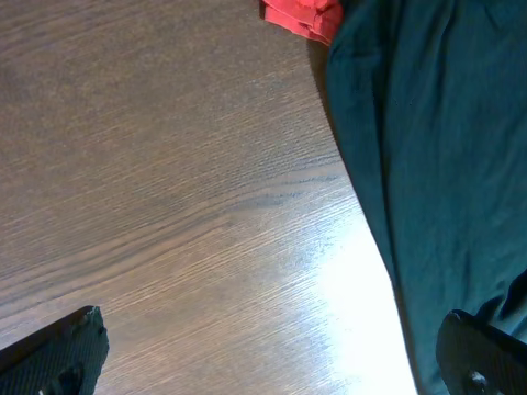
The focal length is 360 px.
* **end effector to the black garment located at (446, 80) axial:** 24 cm
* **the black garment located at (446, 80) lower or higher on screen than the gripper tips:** Higher
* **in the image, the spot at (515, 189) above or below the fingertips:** Above
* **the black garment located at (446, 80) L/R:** Right
